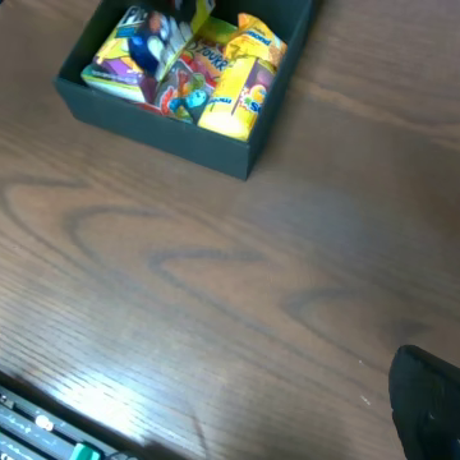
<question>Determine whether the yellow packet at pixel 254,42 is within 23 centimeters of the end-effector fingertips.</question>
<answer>No.</answer>
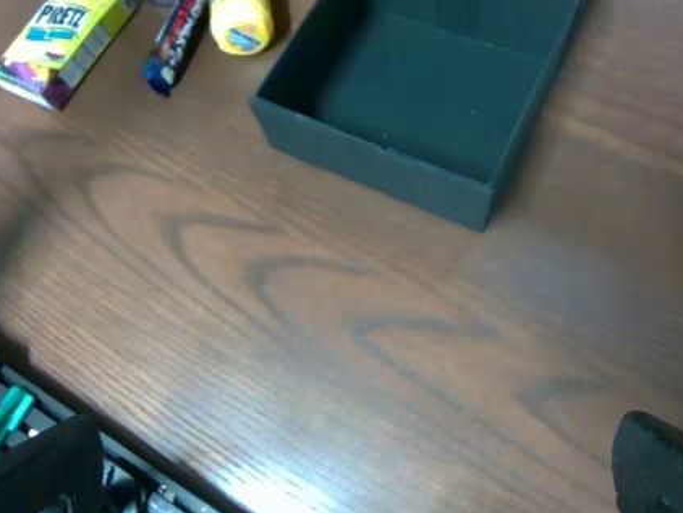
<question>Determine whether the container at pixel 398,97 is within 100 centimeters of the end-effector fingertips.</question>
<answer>Yes.</answer>
